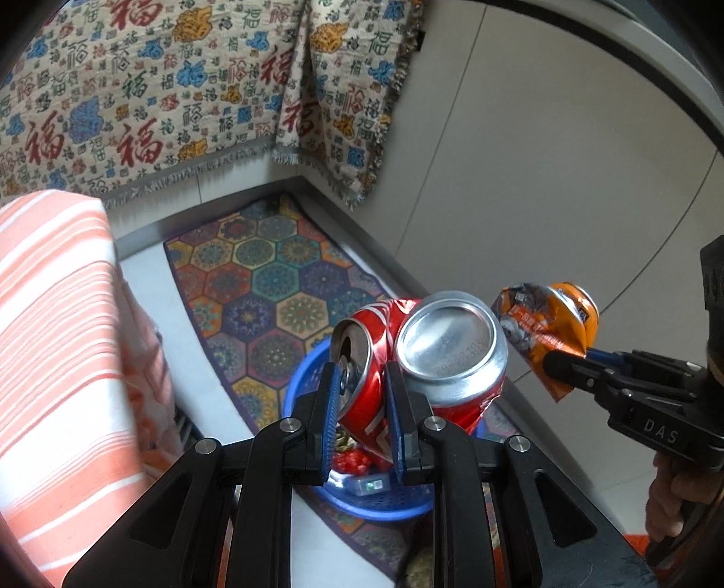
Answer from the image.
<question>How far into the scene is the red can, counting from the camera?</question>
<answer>Around 4.9 inches.</answer>
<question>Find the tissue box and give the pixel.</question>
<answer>I can't see the tissue box here.</answer>
